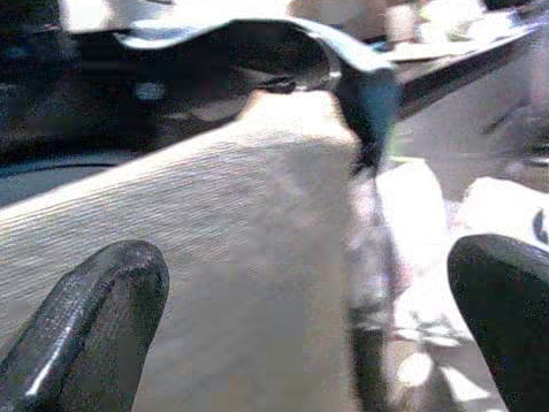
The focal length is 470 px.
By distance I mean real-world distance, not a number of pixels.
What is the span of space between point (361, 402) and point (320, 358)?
9.2 centimetres

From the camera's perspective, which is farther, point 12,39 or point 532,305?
point 12,39

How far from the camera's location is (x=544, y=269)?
7.5cm

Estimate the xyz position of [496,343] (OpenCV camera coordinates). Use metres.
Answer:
(0.041, 0.025, 0.085)

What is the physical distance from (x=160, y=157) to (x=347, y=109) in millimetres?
184

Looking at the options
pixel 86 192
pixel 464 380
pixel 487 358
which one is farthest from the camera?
pixel 464 380

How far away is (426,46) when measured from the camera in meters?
1.065

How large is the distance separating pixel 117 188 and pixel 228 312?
82 millimetres

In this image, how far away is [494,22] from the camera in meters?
1.087

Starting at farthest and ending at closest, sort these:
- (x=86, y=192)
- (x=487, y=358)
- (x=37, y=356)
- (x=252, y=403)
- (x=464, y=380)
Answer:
1. (x=464, y=380)
2. (x=252, y=403)
3. (x=86, y=192)
4. (x=487, y=358)
5. (x=37, y=356)

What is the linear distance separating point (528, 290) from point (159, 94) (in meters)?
0.445

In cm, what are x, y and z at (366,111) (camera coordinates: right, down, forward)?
(7.0, -7.2, 35.5)

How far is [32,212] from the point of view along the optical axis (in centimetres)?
15.3

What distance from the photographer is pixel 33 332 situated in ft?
0.208

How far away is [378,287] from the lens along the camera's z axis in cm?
40.3

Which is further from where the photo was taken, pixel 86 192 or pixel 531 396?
pixel 86 192

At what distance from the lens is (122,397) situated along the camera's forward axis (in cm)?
7.9

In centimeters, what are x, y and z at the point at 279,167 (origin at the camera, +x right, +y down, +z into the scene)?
(0.2, -2.0, 24.6)

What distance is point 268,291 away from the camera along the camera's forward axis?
0.244m

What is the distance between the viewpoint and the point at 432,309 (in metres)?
0.395

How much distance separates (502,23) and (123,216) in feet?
3.913

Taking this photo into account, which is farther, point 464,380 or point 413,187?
point 413,187

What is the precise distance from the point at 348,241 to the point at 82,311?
0.254 m
